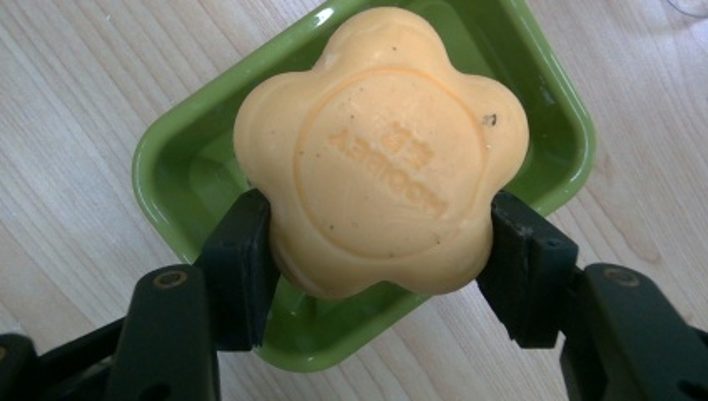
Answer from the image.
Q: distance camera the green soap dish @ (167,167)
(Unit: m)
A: Roughly 0.108 m from the viewpoint.
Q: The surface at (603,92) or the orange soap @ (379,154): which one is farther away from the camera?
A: the surface at (603,92)
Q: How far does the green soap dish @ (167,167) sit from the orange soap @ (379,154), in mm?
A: Looks like 73 mm.
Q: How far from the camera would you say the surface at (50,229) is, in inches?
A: Around 5.4 in.
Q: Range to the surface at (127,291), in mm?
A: 143 mm.
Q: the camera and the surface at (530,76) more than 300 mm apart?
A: No
